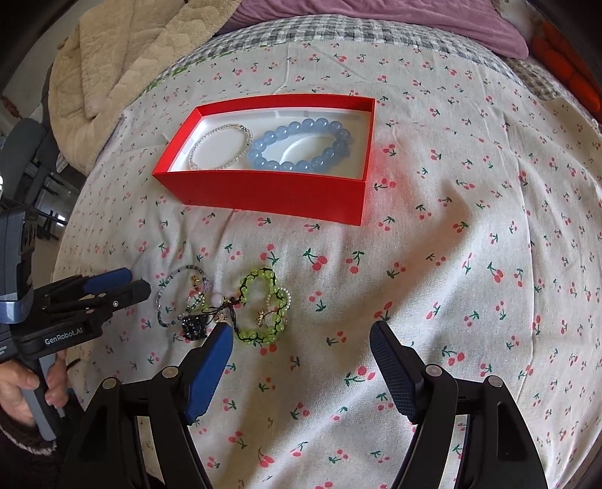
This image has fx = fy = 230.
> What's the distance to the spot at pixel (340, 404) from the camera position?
4.8 in
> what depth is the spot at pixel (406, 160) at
7.0 in
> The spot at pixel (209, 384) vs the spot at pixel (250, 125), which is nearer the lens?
the spot at pixel (209, 384)
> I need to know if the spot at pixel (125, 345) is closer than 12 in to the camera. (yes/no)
yes
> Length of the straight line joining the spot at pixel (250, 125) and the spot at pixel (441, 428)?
9.4 in
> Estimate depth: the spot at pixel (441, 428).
1.7 in
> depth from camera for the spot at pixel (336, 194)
5.6 in
